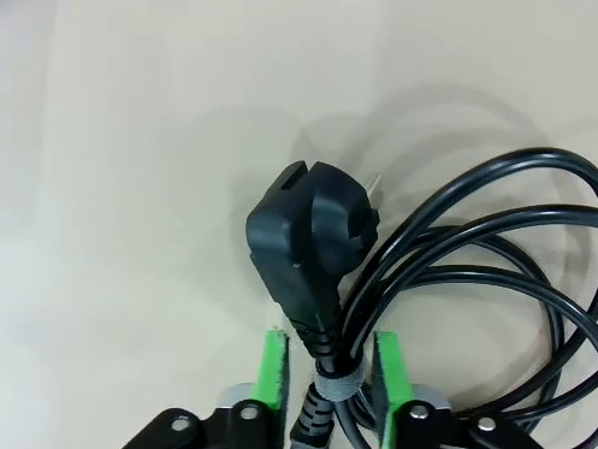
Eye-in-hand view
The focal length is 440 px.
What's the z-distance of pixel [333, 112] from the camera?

0.143m.

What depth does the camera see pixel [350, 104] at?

0.141m.

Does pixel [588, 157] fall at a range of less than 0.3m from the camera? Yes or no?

Yes.

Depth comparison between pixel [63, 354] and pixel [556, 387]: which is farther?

Pixel [63, 354].

